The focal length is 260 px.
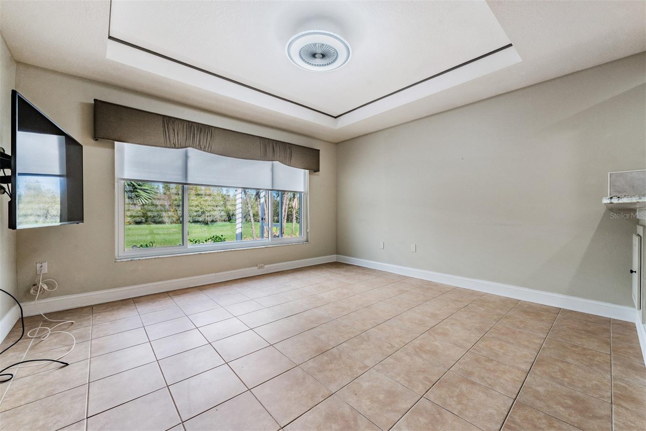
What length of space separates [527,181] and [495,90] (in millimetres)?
1126

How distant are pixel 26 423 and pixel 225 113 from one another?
352 cm

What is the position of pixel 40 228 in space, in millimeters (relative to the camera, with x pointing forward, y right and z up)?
(2574, -2786, -131)

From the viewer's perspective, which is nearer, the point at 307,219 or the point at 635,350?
the point at 635,350

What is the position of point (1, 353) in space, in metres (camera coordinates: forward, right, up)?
(1.88, -2.33, -1.00)

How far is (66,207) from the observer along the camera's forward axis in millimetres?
2303

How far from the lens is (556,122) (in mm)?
2791

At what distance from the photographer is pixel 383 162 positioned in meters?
4.49

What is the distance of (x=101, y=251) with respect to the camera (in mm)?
2916

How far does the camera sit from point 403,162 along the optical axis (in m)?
4.20

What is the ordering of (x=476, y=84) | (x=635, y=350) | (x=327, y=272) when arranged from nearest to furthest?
(x=635, y=350) → (x=476, y=84) → (x=327, y=272)

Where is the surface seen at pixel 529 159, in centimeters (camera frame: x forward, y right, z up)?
(297, 235, 63)

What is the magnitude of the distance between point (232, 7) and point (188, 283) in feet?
10.3

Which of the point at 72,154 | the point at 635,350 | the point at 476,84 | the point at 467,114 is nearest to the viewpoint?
the point at 635,350

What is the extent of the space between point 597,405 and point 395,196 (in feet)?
10.5

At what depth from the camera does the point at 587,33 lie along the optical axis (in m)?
2.11

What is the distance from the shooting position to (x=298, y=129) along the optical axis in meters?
4.51

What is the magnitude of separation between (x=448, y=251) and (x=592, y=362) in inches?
76.8

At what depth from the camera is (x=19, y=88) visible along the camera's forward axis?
2463 mm

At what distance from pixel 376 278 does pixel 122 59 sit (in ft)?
13.1

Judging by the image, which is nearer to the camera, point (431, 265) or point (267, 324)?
point (267, 324)

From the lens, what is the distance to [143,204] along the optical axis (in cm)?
325

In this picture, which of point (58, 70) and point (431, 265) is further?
point (431, 265)
